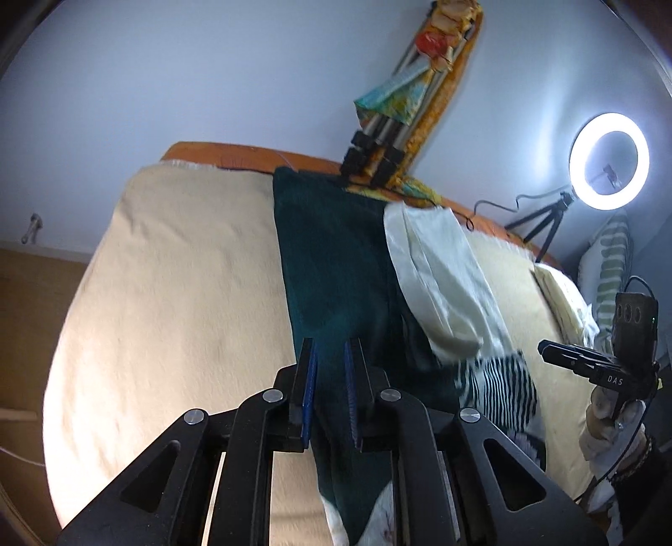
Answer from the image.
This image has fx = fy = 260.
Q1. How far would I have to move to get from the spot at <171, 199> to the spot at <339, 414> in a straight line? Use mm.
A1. 237

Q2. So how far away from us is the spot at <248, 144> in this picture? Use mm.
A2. 324

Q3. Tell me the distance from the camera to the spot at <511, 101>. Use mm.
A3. 267

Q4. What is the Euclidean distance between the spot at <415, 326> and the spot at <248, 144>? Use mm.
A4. 328

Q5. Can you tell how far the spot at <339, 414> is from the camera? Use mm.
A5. 145

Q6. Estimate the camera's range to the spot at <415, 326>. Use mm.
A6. 202

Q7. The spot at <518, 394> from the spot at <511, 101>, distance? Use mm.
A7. 432

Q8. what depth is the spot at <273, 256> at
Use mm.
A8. 212

